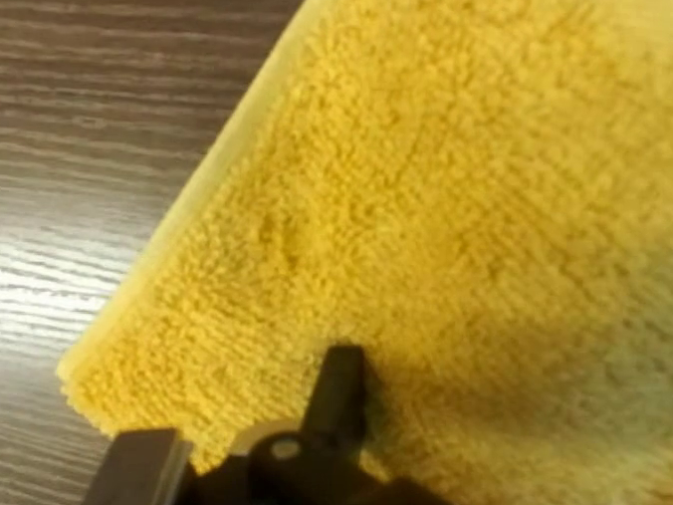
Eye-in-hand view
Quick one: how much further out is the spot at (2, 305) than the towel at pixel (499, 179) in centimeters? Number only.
7.6
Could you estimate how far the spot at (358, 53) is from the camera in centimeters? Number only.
14.5
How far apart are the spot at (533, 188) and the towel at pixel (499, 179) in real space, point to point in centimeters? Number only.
0.7
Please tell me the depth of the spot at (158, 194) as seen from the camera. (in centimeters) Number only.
18.2
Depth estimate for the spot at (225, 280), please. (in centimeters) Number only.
16.4
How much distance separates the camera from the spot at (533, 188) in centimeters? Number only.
13.6
